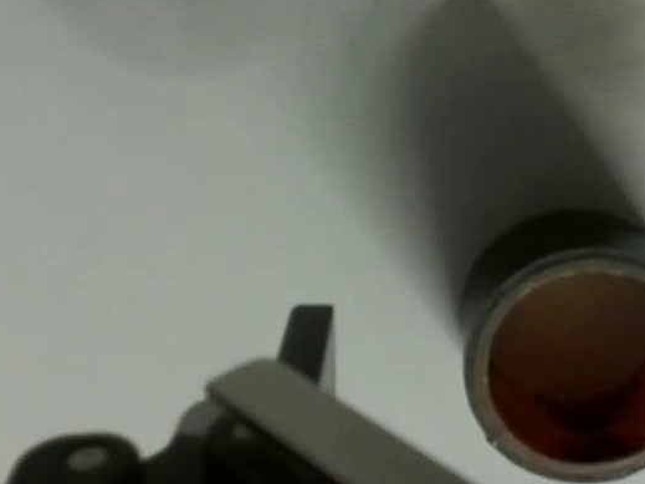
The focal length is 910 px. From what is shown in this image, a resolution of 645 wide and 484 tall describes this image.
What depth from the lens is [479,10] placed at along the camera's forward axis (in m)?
0.170

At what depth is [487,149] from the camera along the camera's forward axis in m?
0.178

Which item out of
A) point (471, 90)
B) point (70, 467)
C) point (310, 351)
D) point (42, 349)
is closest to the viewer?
point (70, 467)

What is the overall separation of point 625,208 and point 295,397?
3.77 inches

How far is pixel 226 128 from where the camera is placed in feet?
0.600

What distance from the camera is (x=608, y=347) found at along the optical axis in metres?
0.185

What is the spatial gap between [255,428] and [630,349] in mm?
104

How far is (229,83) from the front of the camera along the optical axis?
0.180 m

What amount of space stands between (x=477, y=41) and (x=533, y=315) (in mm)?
57

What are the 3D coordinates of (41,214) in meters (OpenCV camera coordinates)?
(-0.057, -0.006, 0.193)

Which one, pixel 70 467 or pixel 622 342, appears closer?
pixel 70 467

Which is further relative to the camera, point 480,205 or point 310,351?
point 480,205

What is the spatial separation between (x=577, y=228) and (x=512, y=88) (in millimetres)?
30

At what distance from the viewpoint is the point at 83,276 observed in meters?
0.196

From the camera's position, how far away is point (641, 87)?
170mm

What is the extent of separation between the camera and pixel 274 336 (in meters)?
0.195

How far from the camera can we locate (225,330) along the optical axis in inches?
7.71

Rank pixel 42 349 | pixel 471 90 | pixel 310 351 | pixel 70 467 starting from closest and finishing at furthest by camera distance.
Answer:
pixel 70 467 → pixel 310 351 → pixel 471 90 → pixel 42 349

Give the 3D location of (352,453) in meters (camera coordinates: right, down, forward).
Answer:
(0.003, 0.023, 0.098)

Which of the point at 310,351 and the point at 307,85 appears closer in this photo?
the point at 310,351

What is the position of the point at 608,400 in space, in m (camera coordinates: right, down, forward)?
(0.059, 0.033, 0.185)

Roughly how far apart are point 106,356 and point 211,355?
0.023m

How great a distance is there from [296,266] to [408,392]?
36 millimetres
